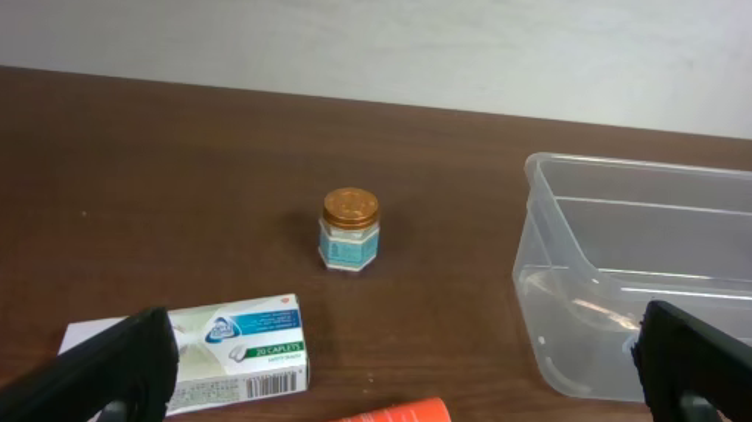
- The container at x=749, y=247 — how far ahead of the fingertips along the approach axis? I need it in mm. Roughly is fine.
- Approx. 235 millimeters.
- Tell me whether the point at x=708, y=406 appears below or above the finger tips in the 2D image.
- Below.
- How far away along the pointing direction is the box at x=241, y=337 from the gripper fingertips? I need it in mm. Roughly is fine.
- Approx. 121 millimeters.
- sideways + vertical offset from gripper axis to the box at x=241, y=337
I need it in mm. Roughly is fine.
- 93 millimeters to the left; 130 millimeters down.
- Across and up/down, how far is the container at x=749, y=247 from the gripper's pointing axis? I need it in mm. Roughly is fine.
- 266 millimeters to the right; 153 millimeters down.
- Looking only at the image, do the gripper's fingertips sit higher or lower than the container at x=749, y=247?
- Lower.
